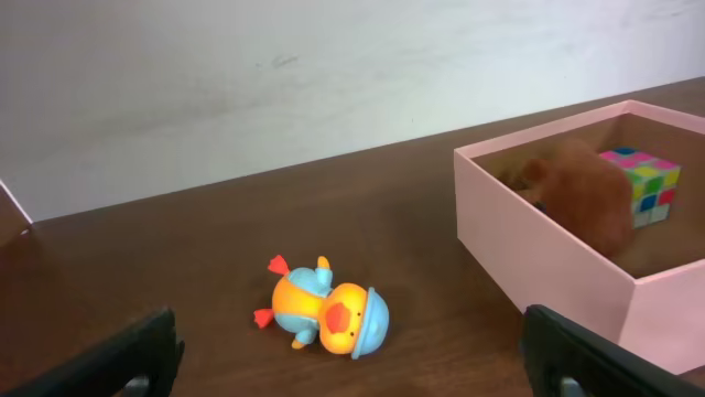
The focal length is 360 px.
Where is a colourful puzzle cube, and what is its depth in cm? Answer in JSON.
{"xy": [652, 172], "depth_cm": 30.7}
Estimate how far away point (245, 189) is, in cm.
58.5
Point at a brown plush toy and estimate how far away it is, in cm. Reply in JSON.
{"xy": [578, 185], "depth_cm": 28.7}
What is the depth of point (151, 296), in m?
0.39
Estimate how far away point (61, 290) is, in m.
0.43
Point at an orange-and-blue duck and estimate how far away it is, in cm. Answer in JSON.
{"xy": [344, 313], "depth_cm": 26.9}
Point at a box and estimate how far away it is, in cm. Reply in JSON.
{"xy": [632, 296], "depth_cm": 17.8}
